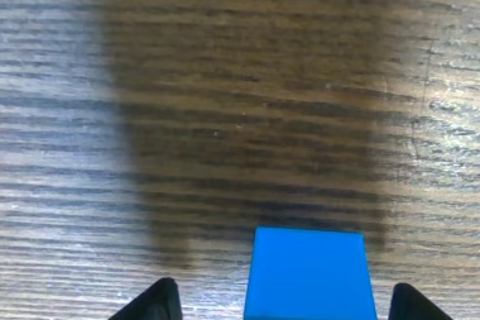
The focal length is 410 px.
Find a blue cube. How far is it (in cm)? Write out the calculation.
Position in the image: (308, 314)
Endpoints: (246, 308), (375, 316)
Span in pixels = sqrt((375 - 246)^2 + (316 - 308)^2) = 129 px
Physical span ≈ 2.5 cm
Distance = focal length * physical span / span in pixels = 410 * 2.5 / 129 = 7.9 cm
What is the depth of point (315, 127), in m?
0.086
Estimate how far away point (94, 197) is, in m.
0.097
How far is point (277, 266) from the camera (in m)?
0.088
